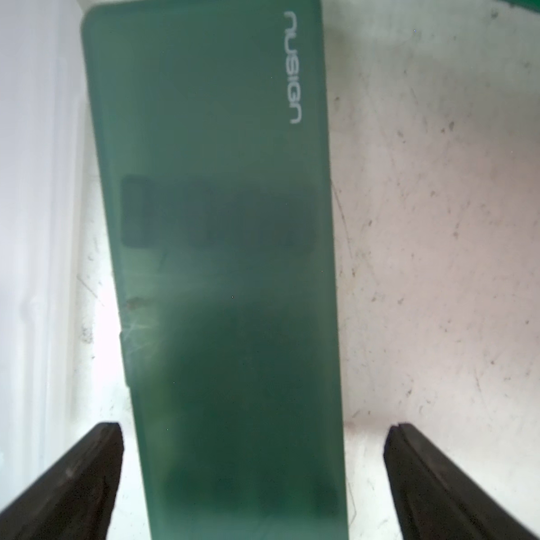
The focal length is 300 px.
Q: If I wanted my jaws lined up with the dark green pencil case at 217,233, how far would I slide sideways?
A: 1.6 centimeters to the left
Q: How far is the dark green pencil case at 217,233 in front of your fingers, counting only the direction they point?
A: 3.0 centimeters
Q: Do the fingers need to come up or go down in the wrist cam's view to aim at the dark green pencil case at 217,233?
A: up
